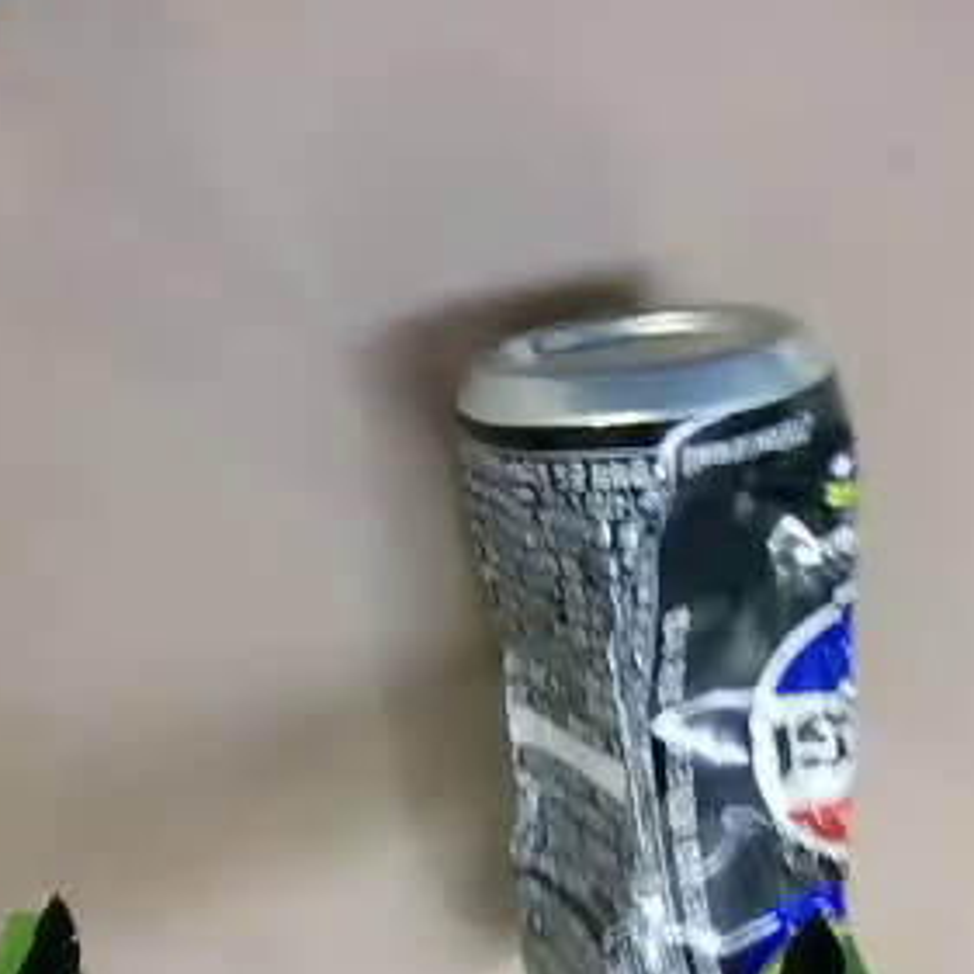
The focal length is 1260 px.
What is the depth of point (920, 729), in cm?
24.0
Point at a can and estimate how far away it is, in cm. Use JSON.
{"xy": [660, 459], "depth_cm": 14.7}
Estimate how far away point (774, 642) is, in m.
0.161
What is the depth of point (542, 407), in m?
0.155
